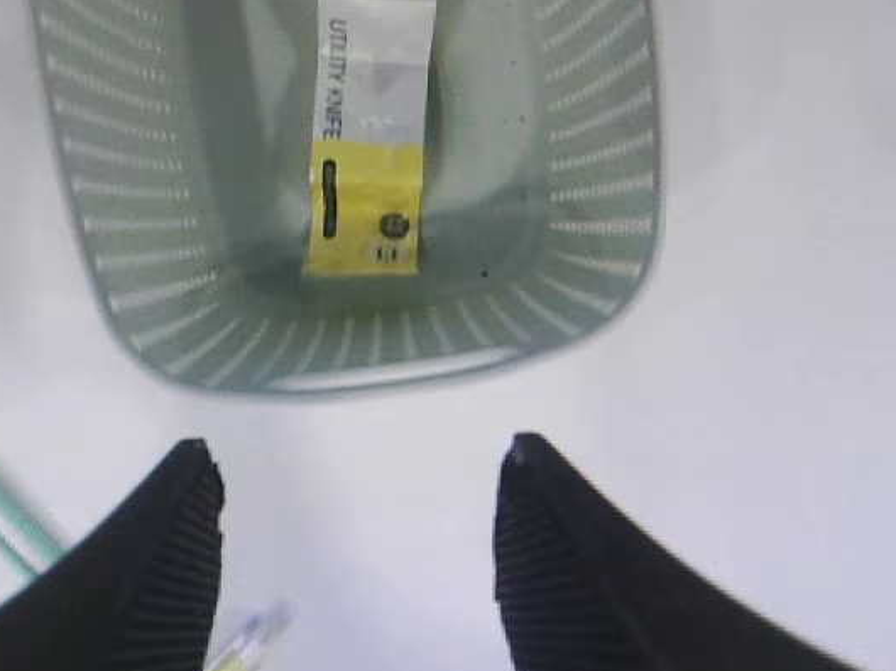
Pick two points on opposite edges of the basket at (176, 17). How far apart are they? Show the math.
Real size ≈ 15.3 cm
Edge pixels: (58, 152), (658, 152)
Apparent size = 658 − 58 = 600 px
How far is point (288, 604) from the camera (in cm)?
31.0
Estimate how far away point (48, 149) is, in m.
0.307
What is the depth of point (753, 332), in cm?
29.4
